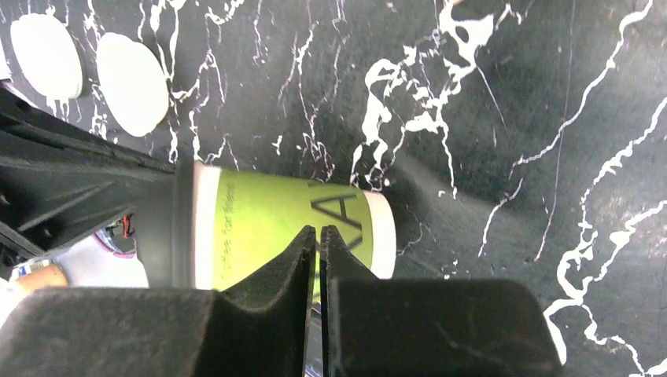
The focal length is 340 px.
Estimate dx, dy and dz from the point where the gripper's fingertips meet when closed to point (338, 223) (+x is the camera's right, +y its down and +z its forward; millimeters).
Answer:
(10, -1, 27)

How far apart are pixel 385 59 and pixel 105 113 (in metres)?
0.353

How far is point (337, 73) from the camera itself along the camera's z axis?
216mm

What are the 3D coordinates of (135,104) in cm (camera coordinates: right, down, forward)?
(-19.2, -8.5, 32.8)

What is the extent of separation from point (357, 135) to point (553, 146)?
11.0 cm

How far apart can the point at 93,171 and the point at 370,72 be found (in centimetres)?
16.2

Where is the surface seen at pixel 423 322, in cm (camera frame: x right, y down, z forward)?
(0.8, 1.2, 3.2)

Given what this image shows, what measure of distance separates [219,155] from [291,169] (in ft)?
0.269

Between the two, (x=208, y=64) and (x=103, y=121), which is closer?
(x=208, y=64)

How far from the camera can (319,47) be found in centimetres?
21.7

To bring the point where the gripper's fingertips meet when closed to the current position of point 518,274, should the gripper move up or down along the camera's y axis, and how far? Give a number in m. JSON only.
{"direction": "down", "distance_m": 0.030}

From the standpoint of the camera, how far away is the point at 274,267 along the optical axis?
95 millimetres

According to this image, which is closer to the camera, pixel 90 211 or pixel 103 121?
pixel 90 211

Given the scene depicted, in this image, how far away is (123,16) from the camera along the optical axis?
31.3 centimetres

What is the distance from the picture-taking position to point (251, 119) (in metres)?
0.268

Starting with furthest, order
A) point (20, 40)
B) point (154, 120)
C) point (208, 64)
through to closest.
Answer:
point (20, 40) > point (154, 120) > point (208, 64)

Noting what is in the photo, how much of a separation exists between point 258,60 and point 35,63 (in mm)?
313

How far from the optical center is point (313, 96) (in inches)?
9.10

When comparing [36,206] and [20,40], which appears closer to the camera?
[36,206]

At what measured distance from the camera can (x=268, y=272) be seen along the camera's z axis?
91 millimetres

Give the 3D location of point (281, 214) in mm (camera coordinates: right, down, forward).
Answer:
(-26, 11, 167)

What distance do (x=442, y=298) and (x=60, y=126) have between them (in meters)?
0.214

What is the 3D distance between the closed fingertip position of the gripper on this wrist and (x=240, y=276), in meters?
0.044

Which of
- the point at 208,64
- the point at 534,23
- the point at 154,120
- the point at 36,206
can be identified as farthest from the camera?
the point at 154,120

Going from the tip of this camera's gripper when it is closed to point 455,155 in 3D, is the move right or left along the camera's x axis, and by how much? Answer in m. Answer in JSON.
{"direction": "right", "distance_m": 0.077}

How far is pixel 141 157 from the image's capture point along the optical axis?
19.6 centimetres

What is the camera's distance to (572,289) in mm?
183
